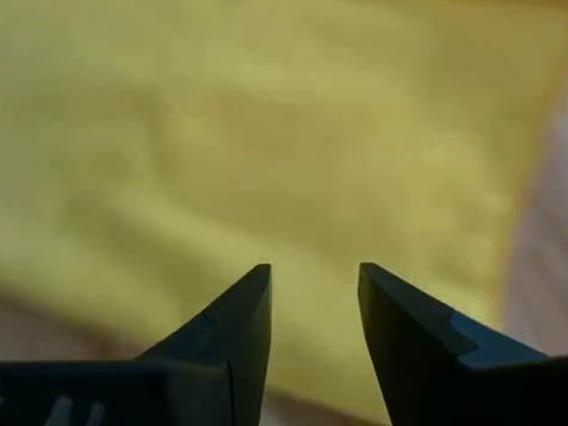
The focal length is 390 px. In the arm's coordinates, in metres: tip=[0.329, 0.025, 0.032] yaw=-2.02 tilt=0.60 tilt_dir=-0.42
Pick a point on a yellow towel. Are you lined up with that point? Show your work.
Yellow towel: pixel (154, 142)
Where the gripper would land if it went straight down: (312, 286)
Error right in the image ≈ -0.065 m
Error up in the image ≈ 0.059 m
Image right, in the arm's axes = (cos(yaw), sin(yaw)) = (cos(-2.02), sin(-2.02)) = (-0.434, -0.901)
Image up, in the arm's axes = (-sin(yaw), cos(yaw)) = (0.901, -0.434)
Move = error right · image right + error up · image up = -0.065 · (-0.434, -0.901) + 0.059 · (0.901, -0.434) = (0.081, 0.033) m
New position = tip + move = (0.329, 0.025) + (0.081, 0.033) = (0.410, 0.058) m
Distance to move = √(0.081² + 0.033²) = 0.087 m
Lined up (within 0.02 m)? 0.087 ≥ 0.02, so no
